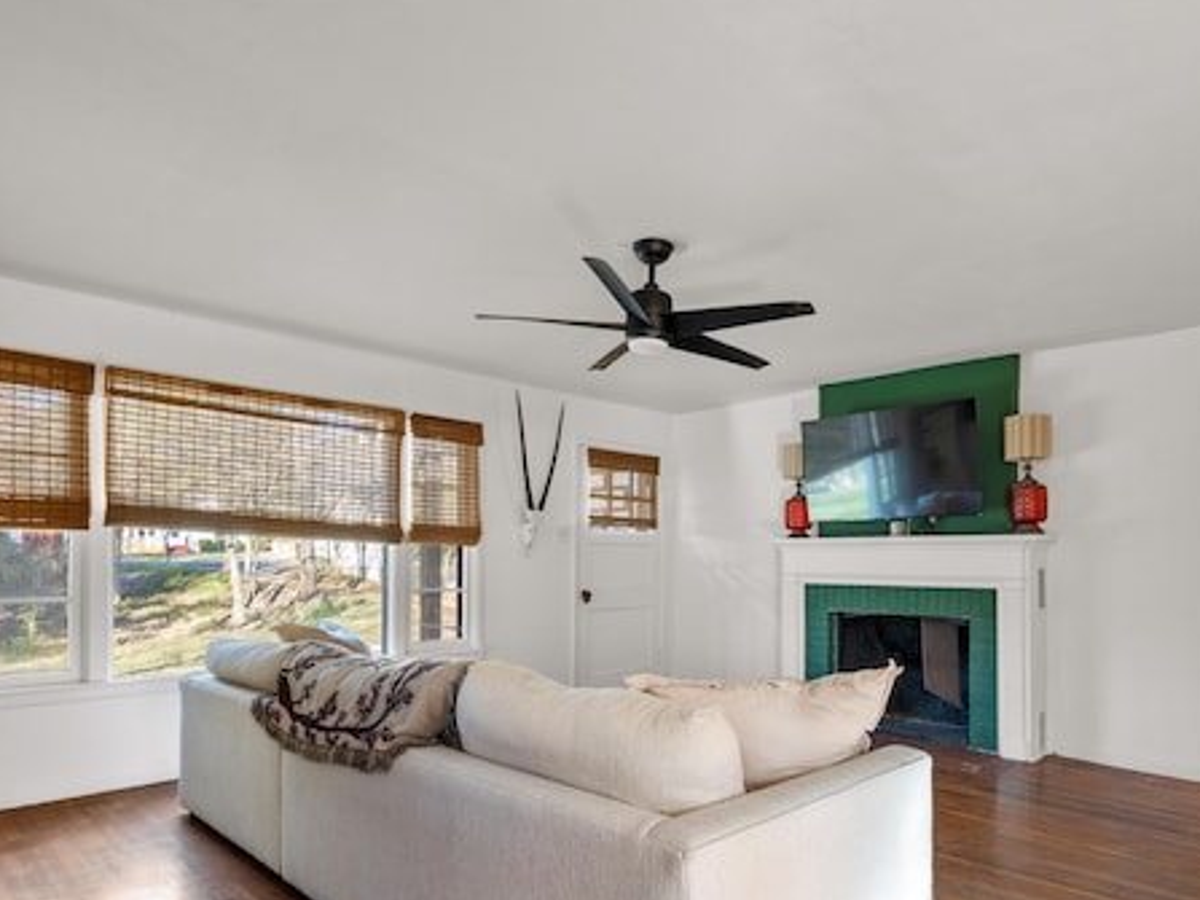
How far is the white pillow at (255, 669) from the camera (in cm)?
306.2
